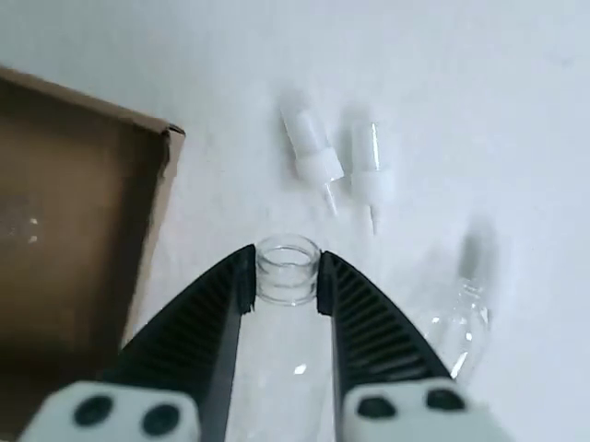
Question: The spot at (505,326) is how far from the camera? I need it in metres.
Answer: Roughly 0.262 metres from the viewpoint.

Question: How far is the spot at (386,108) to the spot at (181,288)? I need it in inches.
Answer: My estimate is 6.1 inches.

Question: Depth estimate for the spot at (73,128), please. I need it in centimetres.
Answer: The depth is 22.0 centimetres.

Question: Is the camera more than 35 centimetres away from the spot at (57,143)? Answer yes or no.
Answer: No.

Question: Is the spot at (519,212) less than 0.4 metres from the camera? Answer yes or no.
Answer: Yes.

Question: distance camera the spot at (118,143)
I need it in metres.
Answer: It's about 0.224 metres away.

